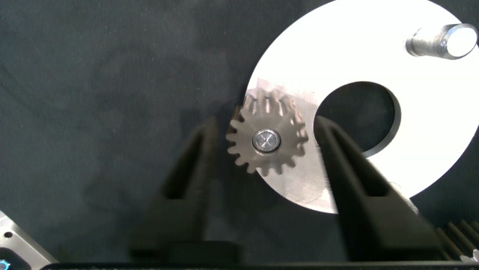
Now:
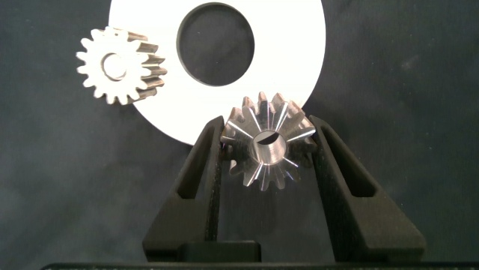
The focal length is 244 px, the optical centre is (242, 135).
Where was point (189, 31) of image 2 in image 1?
[329, 99]
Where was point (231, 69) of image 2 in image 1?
[358, 143]
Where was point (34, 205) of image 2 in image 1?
[105, 214]
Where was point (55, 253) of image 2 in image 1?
[114, 257]
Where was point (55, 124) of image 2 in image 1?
[150, 149]
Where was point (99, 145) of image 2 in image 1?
hidden
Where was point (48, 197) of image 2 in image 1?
[121, 210]
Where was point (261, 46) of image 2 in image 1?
[402, 134]
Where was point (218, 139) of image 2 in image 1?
on the gripper
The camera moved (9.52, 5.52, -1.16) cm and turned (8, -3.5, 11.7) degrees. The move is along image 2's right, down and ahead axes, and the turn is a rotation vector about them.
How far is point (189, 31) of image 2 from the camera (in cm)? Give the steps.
Match in image 1: (329, 99)
Lens distortion: small
Corrected for the turn = (329, 99) rotated by (-8, 3.5, -11.7) degrees = (339, 114)
Disparity in x = 339 − 189 = 150 px
Pixels from centre = 339 − 242 = 97 px
Depth = (focal length × move right − pixels from centre × move ahead) / disparity = (244 × 9.52 − 97 × (-1.16)) / 150 = (2322.88 − (-112.52)) / 150 = 2435.4 / 150 = 16.2 cm
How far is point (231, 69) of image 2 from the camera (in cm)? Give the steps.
Match in image 1: (358, 143)
Lens distortion: small
Corrected for the turn = (358, 143) rotated by (-8, 3.5, -11.7) degrees = (380, 152)
Disparity in x = 380 − 231 = 149 px
Pixels from centre = 380 − 242 = 138 px
Depth = (focal length × move right − pixels from centre × move ahead) / disparity = (244 × 9.52 − 138 × (-1.16)) / 149 = (2322.88 − (-160.08)) / 149 = 2482.96 / 149 = 16.7 cm
